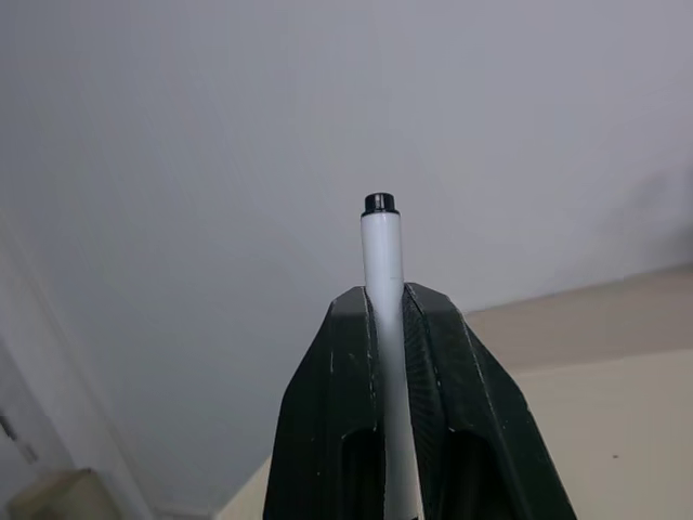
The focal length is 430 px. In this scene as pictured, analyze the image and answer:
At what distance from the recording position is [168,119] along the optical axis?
788mm

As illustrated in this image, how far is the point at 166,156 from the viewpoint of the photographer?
809 mm

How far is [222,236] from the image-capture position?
0.81 meters

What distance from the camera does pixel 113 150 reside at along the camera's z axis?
2.777 ft

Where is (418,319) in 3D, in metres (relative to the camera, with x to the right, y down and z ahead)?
(0.013, 0.010, 0.077)

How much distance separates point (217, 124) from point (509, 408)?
793 mm

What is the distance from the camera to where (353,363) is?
69 mm

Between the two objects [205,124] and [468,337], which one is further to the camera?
[205,124]

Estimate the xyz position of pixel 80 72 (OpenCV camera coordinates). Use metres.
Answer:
(-0.512, -0.372, 0.819)

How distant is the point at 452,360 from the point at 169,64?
857 mm

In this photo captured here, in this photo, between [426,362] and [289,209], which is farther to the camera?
[289,209]

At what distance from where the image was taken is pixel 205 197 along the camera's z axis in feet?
2.64

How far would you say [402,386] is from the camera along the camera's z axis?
91 mm

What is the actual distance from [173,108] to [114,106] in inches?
5.38

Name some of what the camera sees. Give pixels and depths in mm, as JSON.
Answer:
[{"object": "white marker", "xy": [379, 255], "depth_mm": 96}]

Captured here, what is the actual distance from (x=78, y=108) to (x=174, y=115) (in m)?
0.23

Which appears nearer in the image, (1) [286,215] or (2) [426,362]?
(2) [426,362]

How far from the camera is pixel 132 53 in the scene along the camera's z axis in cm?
77.6
